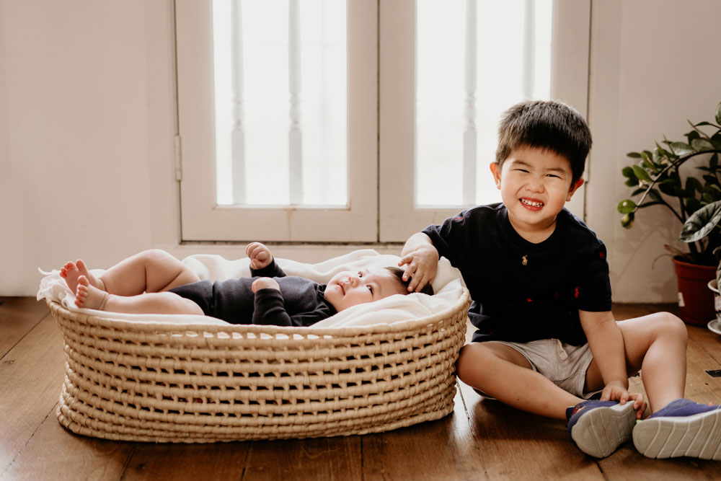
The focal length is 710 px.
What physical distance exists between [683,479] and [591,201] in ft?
3.78

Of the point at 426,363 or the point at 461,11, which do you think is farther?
the point at 461,11

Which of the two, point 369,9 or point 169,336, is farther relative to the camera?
point 369,9

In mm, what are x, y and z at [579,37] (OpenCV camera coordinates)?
(645, -597, 2080)

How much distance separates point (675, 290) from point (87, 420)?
1719mm

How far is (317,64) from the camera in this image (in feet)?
7.09

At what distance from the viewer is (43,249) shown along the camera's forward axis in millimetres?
2188

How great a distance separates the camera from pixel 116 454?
3.93 ft

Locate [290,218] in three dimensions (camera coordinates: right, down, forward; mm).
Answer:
(-214, -69, 2170)

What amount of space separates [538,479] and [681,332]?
17.1 inches

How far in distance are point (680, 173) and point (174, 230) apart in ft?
5.03

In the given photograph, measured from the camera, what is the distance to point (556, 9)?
2.08m

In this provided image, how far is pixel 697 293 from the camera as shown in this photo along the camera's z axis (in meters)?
1.93

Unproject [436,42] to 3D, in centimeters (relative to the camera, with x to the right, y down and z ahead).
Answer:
(23, -60, 213)

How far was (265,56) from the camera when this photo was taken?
7.07ft

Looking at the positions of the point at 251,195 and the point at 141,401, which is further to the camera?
the point at 251,195

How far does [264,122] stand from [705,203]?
1278 mm

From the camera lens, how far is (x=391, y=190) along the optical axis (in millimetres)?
2156

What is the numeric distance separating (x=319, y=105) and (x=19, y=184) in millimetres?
949

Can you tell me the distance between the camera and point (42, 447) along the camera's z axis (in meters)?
1.22

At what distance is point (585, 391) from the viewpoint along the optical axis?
1405 millimetres
